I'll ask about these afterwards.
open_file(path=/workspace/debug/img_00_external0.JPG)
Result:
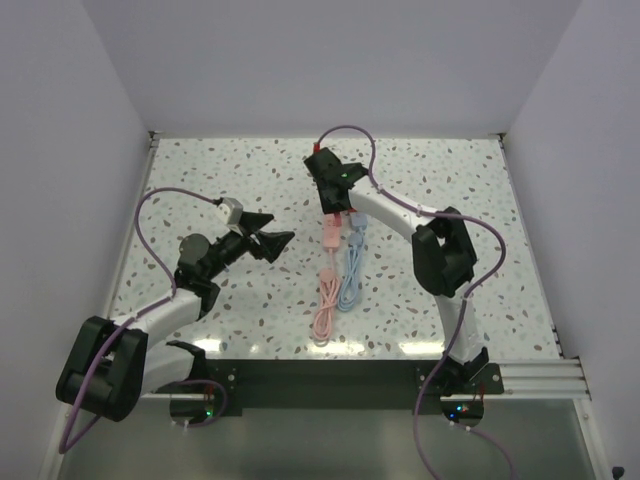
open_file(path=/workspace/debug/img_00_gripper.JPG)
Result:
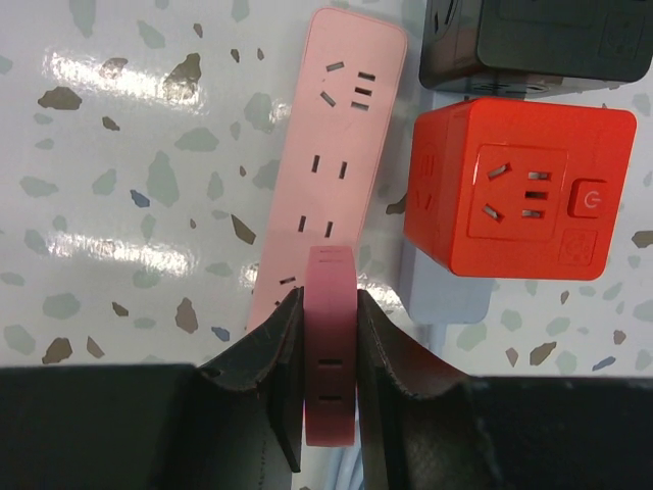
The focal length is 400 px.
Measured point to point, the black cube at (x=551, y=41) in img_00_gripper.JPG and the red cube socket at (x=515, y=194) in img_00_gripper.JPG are 4.7 cm apart.
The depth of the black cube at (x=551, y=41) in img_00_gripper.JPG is 12.1 cm.
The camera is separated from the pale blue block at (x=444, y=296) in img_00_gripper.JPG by 20.5 cm.
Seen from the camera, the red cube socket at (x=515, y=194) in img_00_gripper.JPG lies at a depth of 13.2 cm.
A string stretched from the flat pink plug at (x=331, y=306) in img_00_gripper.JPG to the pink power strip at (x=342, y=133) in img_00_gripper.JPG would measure 9.0 cm.
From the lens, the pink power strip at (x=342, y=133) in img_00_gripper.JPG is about 17.9 cm away.
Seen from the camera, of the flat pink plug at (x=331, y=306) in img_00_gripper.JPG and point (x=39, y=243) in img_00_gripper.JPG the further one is point (x=39, y=243) in img_00_gripper.JPG.
